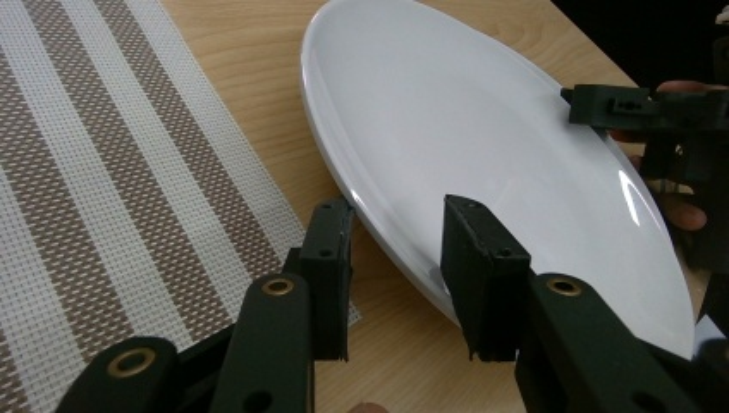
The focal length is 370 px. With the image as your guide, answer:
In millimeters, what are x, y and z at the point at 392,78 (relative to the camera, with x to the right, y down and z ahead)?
(14, -61, 177)

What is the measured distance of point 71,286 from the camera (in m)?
0.095

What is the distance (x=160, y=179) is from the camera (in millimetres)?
121

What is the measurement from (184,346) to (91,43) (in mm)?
117

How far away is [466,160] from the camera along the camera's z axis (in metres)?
0.182

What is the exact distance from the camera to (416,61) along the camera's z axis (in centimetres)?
19.1

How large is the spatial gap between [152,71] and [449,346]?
153 millimetres

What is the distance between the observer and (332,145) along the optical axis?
0.106 m

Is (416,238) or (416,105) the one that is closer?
(416,238)

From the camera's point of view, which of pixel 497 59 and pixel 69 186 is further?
pixel 497 59

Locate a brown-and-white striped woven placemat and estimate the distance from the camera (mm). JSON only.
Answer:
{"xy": [110, 188], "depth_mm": 112}

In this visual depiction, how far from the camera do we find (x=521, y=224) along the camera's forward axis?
179mm

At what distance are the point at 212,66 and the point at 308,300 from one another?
0.131 meters

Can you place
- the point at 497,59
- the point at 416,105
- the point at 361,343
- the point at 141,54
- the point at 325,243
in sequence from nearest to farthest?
the point at 325,243 → the point at 361,343 → the point at 141,54 → the point at 416,105 → the point at 497,59

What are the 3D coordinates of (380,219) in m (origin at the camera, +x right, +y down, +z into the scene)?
(0.005, 0.004, 0.102)

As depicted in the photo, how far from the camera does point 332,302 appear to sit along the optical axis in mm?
74

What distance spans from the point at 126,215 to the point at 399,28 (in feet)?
0.500

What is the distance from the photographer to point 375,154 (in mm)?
144
